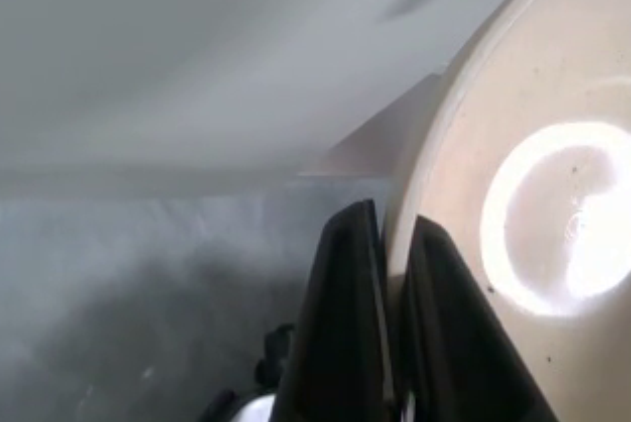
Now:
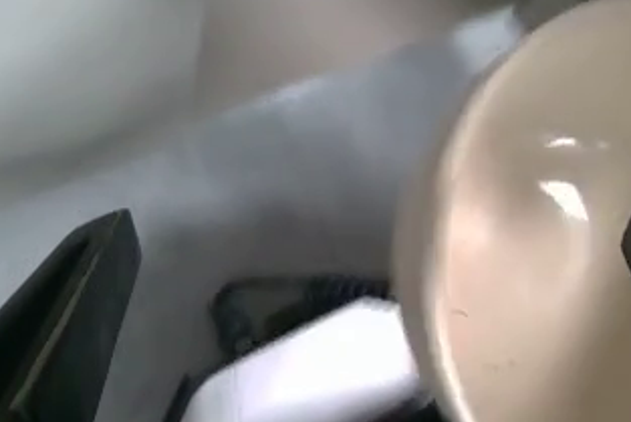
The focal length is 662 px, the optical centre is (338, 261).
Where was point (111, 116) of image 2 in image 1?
[248, 158]
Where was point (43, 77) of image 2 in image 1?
[246, 118]
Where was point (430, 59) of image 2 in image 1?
hidden
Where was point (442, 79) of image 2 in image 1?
hidden
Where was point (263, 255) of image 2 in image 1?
[288, 310]
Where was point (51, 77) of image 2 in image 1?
[250, 119]
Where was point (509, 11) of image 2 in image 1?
hidden
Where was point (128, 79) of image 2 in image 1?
[288, 137]
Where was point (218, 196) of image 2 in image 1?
[267, 248]
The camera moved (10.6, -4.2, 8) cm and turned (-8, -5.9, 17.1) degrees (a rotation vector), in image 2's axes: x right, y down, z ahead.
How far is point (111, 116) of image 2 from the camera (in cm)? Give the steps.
Match in image 1: (248, 158)
Lens distortion: small
With the camera's turn undone = (248, 158) rotated by (8, 5.9, -17.1) degrees = (274, 86)
Disparity in x = 274 − 111 = 163 px
Pixels from centre = 274 − 338 = -64 px
Depth = (focal length × move right − pixels from centre × move ahead) ÷ disparity = (662 × 10.6 − (-64) × 8) ÷ 163 = (7017.2 − (-512)) ÷ 163 = 7529.2 ÷ 163 = 46.2 cm
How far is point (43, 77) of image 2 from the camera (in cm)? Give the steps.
Match in image 1: (246, 118)
Lens distortion: small
With the camera's turn undone = (246, 118) rotated by (8, 5.9, -17.1) degrees = (259, 46)
Disparity in x = 259 − 43 = 216 px
Pixels from centre = 259 − 338 = -79 px
Depth = (focal length × move right − pixels from centre × move ahead) ÷ disparity = (662 × 10.6 − (-79) × 8) ÷ 216 = (7017.2 − (-632)) ÷ 216 = 7649.2 ÷ 216 = 35.4 cm
